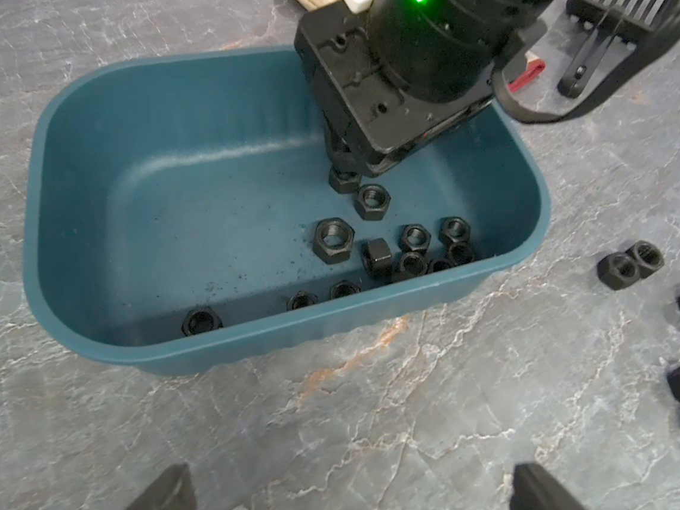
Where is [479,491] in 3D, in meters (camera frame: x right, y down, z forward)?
(0.069, 0.109, 0.197)

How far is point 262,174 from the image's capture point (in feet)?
0.905

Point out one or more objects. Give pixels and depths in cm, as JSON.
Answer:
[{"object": "box", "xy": [230, 227], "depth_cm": 25.4}]

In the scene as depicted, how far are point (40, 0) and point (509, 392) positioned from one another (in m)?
0.462

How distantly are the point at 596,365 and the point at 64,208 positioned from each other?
29.8 centimetres

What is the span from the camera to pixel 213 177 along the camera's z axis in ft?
0.889

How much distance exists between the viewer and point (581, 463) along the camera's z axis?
208mm

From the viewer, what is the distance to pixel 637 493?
203 millimetres

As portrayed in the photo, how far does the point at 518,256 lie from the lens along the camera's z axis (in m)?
0.186

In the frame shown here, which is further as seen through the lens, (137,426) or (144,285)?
(144,285)

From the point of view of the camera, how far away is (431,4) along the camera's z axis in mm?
132

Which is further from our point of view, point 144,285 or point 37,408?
point 144,285

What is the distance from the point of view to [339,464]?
198mm

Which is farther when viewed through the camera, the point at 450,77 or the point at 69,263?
the point at 69,263

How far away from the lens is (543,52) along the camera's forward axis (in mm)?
387

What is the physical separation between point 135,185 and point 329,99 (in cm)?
15.5

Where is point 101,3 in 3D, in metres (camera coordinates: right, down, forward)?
(-0.206, -0.205, 0.354)

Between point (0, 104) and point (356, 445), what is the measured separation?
1.059ft
